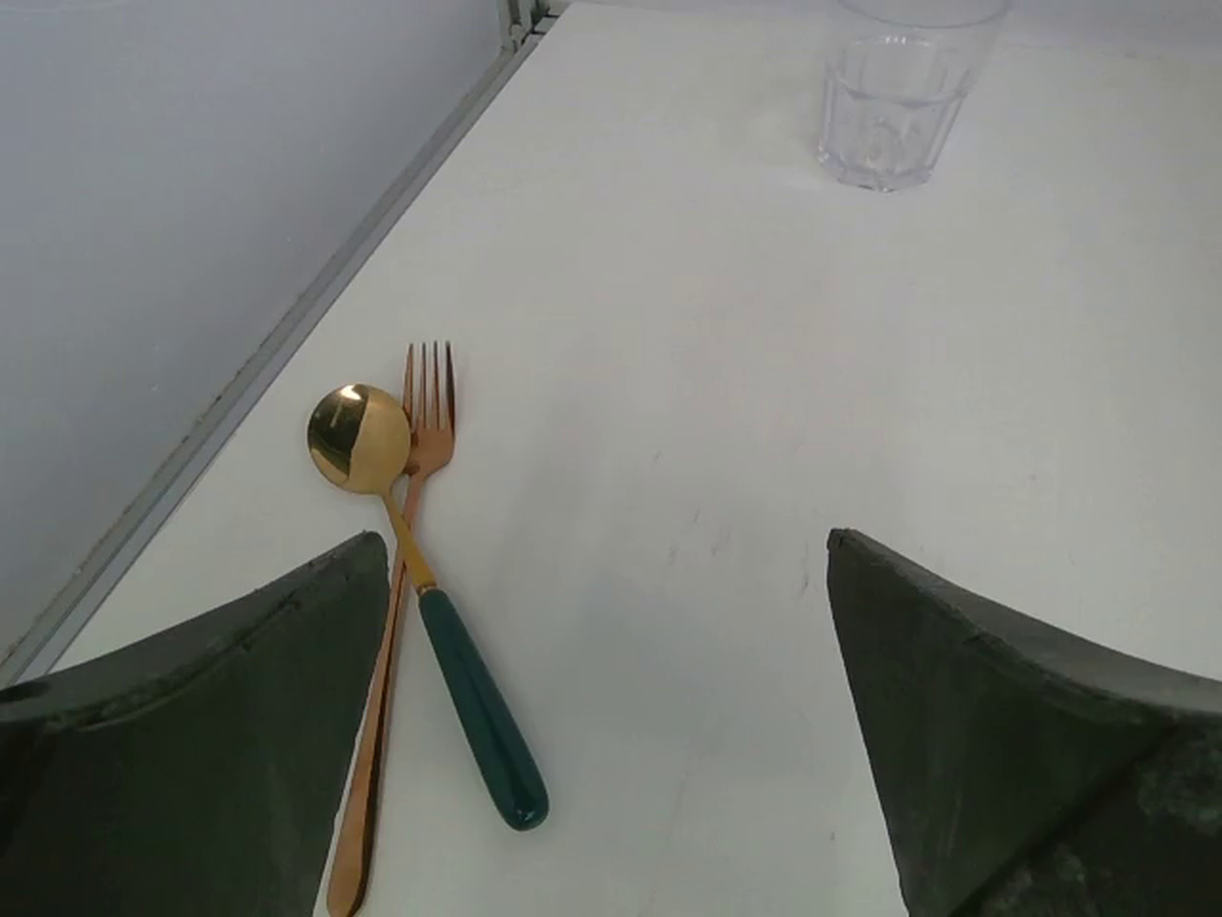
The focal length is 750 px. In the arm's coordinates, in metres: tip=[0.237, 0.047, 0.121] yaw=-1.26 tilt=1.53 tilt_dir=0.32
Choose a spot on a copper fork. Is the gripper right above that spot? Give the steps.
Copper fork: at (430, 421)
Spot straight below the gripper: (625, 730)
Error right in the image ≈ -0.081 m
Error up in the image ≈ 0.130 m
Image right, in the arm's axes = (cos(yaw), sin(yaw)) = (cos(-1.26), sin(-1.26)) = (0.306, -0.952)
Image up, in the arm's axes = (-sin(yaw), cos(yaw)) = (0.952, 0.306)
Move = error right × image right + error up × image up = -0.081 × (0.306, -0.952) + 0.130 × (0.952, 0.306) = (0.099, 0.117) m
New position = tip + move = (0.237, 0.047) + (0.099, 0.117) = (0.336, 0.164) m
Distance to move = √(0.099² + 0.117²) = 0.153 m
Lined up (within 0.02 m)? 0.153 ≥ 0.02, so no
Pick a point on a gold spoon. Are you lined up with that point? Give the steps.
Gold spoon: at (358, 434)
Spot straight below the gripper: (625, 730)
Error right in the image ≈ -0.101 m
Error up in the image ≈ 0.105 m
Image right, in the arm's axes = (cos(yaw), sin(yaw)) = (cos(-1.26), sin(-1.26)) = (0.306, -0.952)
Image up, in the arm's axes = (-sin(yaw), cos(yaw)) = (0.952, 0.306)
Move = error right × image right + error up × image up = -0.101 × (0.306, -0.952) + 0.105 × (0.952, 0.306) = (0.069, 0.128) m
New position = tip + move = (0.237, 0.047) + (0.069, 0.128) = (0.306, 0.175) m
Distance to move = √(0.069² + 0.128²) = 0.145 m
Lined up (within 0.02 m)? 0.145 ≥ 0.02, so no
